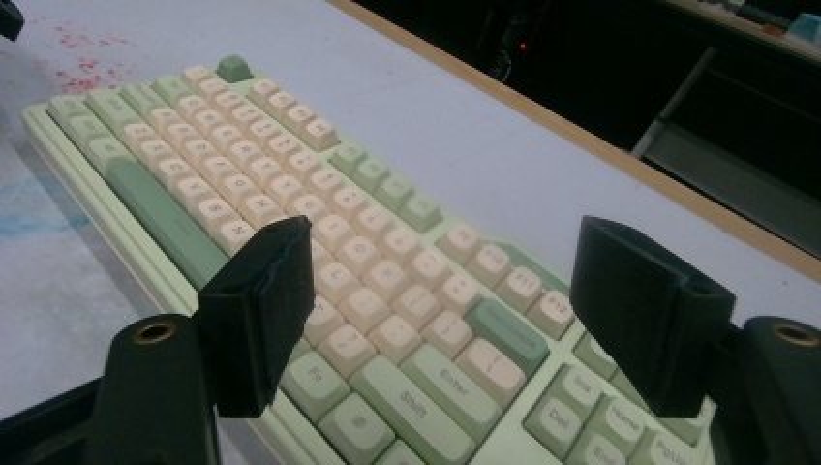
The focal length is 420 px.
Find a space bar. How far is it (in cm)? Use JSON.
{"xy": [192, 250], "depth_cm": 18.2}
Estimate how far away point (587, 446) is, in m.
0.157
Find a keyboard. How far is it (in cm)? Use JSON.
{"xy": [448, 371], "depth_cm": 16.7}
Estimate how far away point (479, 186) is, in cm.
32.4
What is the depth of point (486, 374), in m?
0.169
